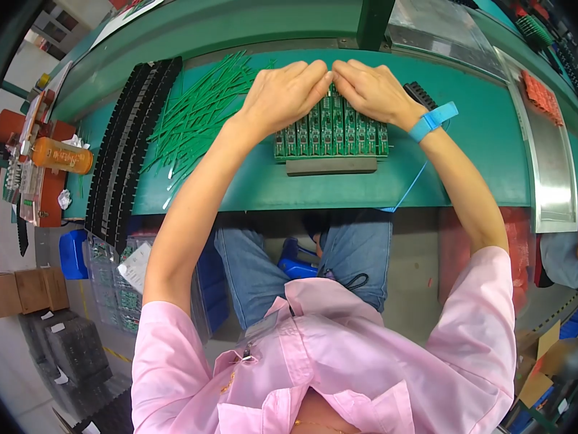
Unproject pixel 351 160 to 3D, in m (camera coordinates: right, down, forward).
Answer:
(0.088, -0.081, 0.301)

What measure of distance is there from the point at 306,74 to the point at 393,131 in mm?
190

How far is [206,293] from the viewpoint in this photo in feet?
2.45

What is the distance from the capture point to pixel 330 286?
0.48 meters

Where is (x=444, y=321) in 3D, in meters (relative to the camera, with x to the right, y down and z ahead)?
(0.186, 0.126, 0.196)

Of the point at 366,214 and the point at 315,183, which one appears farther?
the point at 366,214

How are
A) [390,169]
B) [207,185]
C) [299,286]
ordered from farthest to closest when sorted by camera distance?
1. [299,286]
2. [390,169]
3. [207,185]

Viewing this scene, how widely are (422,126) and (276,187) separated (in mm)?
228

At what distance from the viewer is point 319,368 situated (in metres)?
0.22

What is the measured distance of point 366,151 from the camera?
0.974ft

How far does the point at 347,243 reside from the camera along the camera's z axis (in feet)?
1.77

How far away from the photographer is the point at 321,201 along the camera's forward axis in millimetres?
329

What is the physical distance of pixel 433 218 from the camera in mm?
932

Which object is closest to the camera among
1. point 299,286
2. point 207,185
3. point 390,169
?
point 207,185

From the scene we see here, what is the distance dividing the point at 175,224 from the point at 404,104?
0.31m

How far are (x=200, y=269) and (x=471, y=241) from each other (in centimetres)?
77.1

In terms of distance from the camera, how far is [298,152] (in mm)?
303

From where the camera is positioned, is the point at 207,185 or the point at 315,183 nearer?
the point at 207,185

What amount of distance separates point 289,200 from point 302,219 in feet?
2.47

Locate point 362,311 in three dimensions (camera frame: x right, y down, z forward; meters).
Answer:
(0.151, 0.195, 0.410)

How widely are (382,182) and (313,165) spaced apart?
0.363 ft

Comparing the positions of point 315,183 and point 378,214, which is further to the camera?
point 378,214

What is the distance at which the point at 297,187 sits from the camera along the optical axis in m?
0.33
